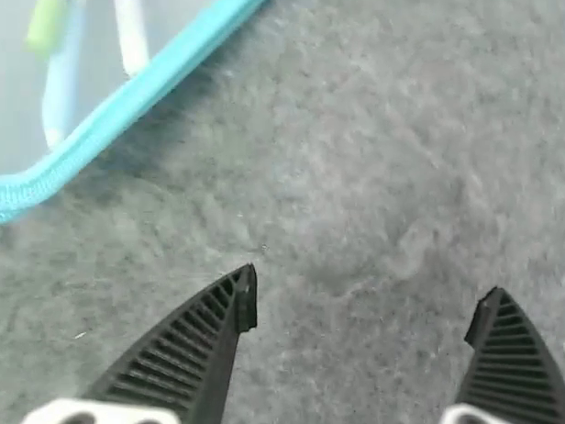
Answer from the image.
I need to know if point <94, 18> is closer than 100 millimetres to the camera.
no
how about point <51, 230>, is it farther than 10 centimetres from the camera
yes
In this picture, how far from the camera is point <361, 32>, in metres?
Roughly 0.230 metres.
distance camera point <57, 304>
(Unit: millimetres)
Approximately 172 millimetres.
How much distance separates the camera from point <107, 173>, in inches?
It's 7.4 inches away.
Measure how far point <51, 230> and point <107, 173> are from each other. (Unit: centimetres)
approx 3.3 centimetres
